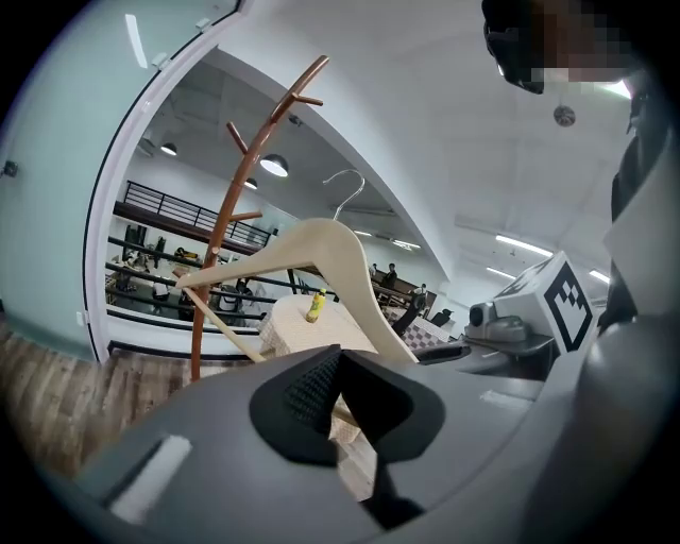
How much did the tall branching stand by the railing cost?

The photo can't tell

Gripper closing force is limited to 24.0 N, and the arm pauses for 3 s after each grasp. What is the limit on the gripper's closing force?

24.0 N

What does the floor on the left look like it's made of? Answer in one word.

Wood

Depth of the brown coat rack near (232, 201) from the viewer? A rough figure will do.

0.4 m

If I'm looking through this camera, how far away is the point at (223, 302)? A rough figure will do.

5.4 m

What's the distance between the point at (223, 302) and the brown coat rack near (232, 201)? A rough figure will do.

6.9 m

Estimate how far from the lens the point at (466, 271) is. A rough figure will do.

5.8 m

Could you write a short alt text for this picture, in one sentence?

A gripper's fisheye view of a clothes hanger in front of a branching coat rack in a bright indoor space.

